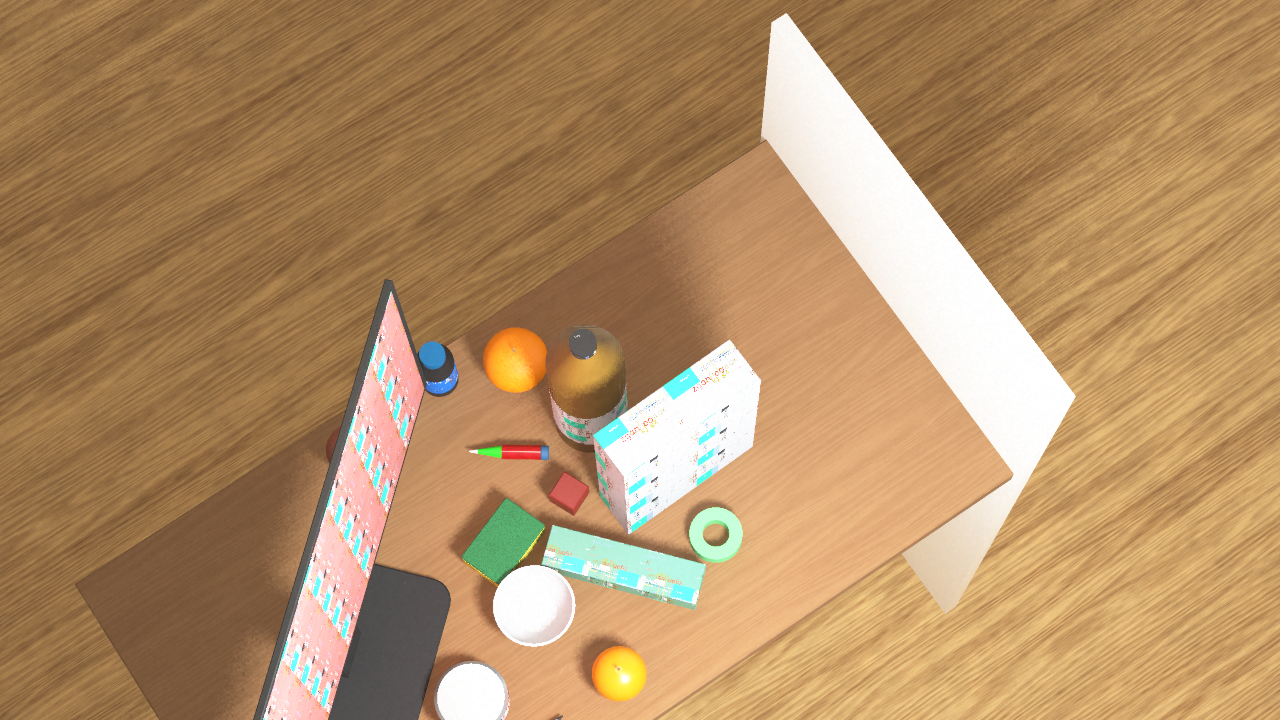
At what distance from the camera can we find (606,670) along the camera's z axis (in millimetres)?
2916

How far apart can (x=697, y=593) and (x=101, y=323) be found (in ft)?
4.621

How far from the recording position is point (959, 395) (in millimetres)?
3046

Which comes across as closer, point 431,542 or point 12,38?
point 431,542

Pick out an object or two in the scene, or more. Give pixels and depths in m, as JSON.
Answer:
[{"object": "bottle", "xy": [438, 369], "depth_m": 2.984}]

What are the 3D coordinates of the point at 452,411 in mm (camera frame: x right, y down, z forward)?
(-224, 61, 3062)

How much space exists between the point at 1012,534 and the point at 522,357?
1.150 m

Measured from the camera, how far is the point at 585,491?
9.842ft

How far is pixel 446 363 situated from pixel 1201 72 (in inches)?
64.34

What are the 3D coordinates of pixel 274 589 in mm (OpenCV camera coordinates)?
(-428, 269, 3004)

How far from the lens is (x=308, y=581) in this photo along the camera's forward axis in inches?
99.47

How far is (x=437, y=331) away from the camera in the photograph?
3.979m

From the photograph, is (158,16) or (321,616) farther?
(158,16)

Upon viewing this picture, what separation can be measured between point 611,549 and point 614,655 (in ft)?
0.419

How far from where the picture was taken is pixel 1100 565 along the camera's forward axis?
3.864 meters

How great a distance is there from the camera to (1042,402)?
276.0 centimetres

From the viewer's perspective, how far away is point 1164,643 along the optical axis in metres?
3.829
